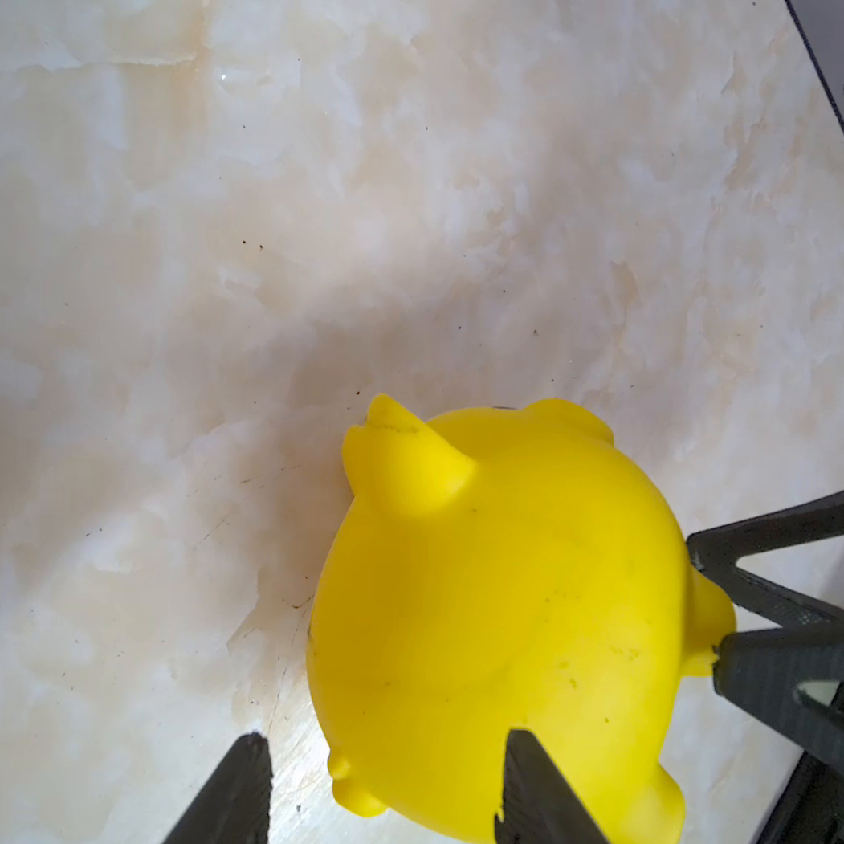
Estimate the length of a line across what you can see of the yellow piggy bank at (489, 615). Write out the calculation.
Actual size ≈ 10.3 cm
Endpoints: (318, 584), (712, 657)
Size in pixels = √((712 - 318)² + (657 - 584)²) = 401 px
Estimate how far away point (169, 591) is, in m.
0.18
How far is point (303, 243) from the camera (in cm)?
20.1
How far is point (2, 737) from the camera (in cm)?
16.2
